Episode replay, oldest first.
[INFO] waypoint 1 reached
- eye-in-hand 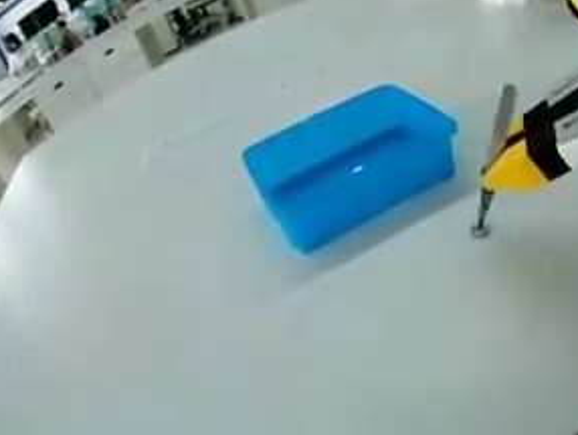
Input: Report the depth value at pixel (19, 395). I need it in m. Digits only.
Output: 0.376
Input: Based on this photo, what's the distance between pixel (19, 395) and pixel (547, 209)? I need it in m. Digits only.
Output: 0.555
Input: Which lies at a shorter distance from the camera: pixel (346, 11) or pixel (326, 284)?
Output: pixel (326, 284)
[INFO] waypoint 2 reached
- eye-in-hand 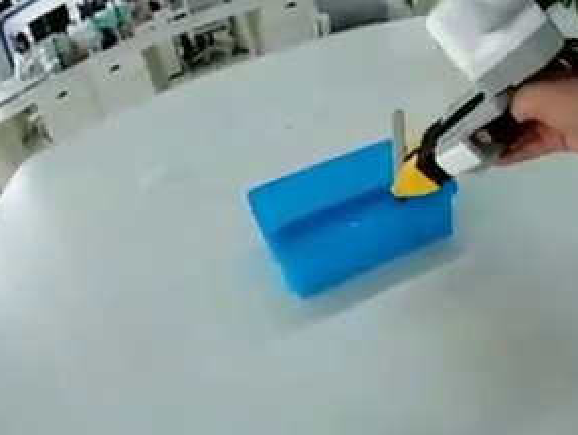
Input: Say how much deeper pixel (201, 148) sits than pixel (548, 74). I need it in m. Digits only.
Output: 0.474
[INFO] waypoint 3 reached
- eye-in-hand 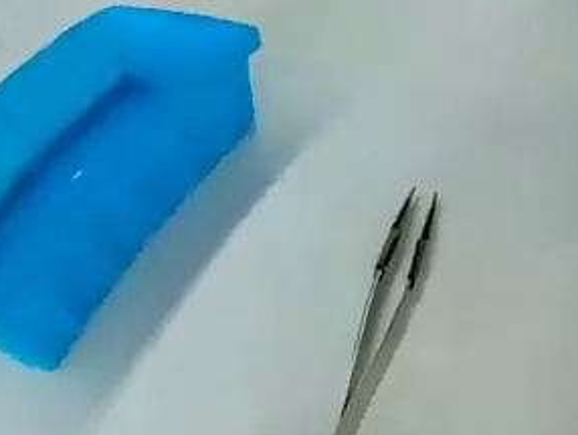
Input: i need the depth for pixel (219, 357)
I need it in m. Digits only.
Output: 0.148
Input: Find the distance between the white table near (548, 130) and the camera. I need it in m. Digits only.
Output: 0.207
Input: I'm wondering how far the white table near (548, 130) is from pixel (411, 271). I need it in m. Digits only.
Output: 0.133
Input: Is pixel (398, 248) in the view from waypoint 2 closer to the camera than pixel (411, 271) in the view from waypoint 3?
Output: no
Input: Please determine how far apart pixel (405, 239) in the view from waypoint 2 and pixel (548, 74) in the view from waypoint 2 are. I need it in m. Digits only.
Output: 0.190
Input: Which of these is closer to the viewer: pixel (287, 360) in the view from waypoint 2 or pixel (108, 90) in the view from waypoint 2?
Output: pixel (287, 360) in the view from waypoint 2
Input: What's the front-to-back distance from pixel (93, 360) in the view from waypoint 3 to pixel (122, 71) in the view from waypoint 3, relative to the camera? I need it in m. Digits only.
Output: 0.096
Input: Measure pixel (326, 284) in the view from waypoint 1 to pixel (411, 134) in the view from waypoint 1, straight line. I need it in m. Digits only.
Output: 0.191
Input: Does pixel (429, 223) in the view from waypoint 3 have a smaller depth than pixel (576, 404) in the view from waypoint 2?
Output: yes
